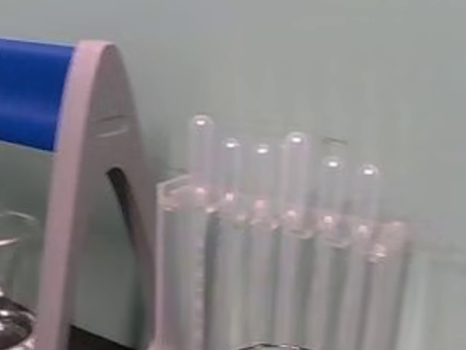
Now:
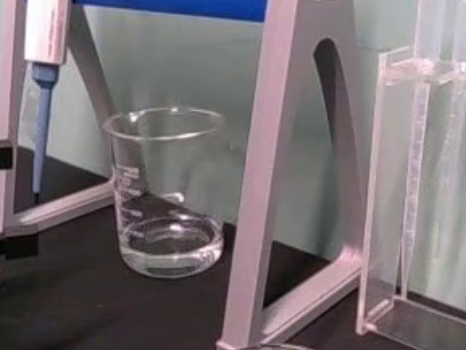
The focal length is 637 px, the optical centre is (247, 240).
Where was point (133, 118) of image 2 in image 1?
out of view
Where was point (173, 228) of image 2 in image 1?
out of view
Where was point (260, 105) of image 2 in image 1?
[52, 226]
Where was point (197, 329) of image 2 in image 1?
out of view
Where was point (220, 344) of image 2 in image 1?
out of view
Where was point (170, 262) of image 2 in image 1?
out of view
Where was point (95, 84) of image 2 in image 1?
out of view
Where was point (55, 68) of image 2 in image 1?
out of view
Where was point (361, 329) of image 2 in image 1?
out of view
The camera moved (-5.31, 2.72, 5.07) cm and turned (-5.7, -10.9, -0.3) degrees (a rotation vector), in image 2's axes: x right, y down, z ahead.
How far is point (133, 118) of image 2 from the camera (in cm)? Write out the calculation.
In image 1: out of view, so can't triangulate
Depth by eye ≈ 52.0 cm
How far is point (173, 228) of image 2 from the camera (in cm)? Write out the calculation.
In image 1: out of view, so can't triangulate
Depth by eye ≈ 49.6 cm
